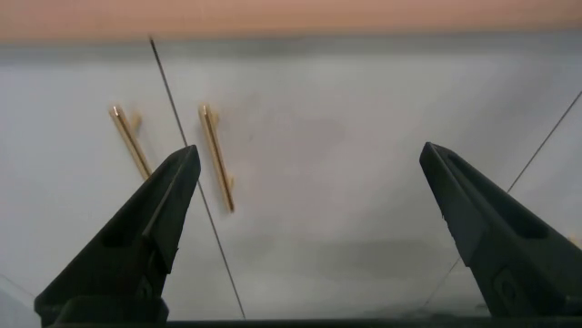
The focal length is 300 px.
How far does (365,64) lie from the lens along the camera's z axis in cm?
25.3

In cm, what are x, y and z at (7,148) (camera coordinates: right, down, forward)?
(-29.5, -2.0, 30.4)

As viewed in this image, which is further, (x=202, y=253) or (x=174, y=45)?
(x=202, y=253)

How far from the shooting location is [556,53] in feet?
0.834

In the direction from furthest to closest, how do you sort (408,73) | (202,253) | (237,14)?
(202,253) → (408,73) → (237,14)

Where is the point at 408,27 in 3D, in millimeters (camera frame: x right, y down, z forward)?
(89, -105, 223)

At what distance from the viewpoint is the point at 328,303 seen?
0.650m

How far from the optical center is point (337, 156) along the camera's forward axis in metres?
0.332

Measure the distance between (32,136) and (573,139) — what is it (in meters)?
0.581

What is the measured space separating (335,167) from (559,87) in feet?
0.748

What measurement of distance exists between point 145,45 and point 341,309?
65.9 cm

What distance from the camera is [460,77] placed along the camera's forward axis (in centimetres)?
26.7

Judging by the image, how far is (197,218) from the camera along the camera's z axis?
406mm

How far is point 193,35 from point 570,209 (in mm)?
556

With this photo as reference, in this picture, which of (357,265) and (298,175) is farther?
(357,265)

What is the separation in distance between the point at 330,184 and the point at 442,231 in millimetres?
217

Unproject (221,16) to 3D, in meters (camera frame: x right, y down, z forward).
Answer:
(-0.050, -0.107, 0.211)

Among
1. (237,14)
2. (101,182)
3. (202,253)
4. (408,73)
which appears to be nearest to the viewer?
(237,14)

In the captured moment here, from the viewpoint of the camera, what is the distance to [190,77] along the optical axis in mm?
256

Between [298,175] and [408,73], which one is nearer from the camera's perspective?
[408,73]

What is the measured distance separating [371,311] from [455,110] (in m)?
0.561

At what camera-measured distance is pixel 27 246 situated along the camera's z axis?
43.6 centimetres

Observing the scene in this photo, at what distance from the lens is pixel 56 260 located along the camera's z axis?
46.9cm
